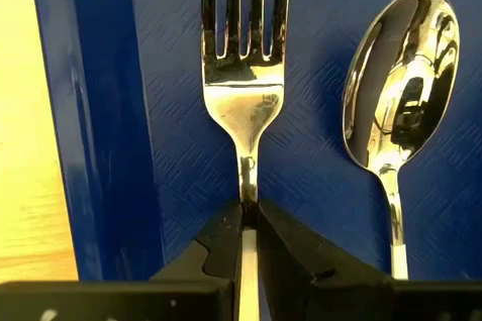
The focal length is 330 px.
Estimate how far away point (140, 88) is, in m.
0.107
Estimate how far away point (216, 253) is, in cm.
6.7
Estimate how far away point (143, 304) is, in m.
0.035
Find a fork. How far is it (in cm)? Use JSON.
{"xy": [243, 84], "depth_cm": 10.3}
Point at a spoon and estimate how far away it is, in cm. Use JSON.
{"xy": [400, 74], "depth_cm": 9.4}
